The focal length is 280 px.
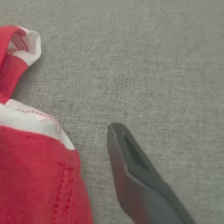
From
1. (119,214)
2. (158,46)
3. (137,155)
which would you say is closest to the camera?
(137,155)

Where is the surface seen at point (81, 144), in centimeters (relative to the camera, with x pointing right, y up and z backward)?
(-1.4, -1.5, -13.2)

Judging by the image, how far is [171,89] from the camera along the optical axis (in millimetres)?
146

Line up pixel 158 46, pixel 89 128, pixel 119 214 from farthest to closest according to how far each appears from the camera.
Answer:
pixel 158 46 > pixel 89 128 > pixel 119 214

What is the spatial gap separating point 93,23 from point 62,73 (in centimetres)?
4.4

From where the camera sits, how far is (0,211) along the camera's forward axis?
3.87 inches

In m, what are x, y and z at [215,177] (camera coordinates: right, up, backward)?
(0.039, -0.026, -0.121)

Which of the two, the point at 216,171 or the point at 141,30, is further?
the point at 141,30

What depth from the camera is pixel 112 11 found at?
0.606 feet

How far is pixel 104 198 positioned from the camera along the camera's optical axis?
11.9cm

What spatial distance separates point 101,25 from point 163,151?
91mm

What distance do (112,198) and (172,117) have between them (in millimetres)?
47

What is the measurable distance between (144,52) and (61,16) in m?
0.07

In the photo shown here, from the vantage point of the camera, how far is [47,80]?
0.16 meters

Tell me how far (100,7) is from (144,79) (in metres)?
0.07

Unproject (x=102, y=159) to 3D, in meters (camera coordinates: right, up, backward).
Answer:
(-0.004, -0.021, -0.128)

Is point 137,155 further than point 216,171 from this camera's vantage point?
No

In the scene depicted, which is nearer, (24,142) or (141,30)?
(24,142)

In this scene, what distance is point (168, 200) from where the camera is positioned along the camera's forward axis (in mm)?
79

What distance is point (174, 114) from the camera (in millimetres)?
138

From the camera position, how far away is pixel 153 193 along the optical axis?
0.08 metres

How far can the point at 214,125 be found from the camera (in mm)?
134
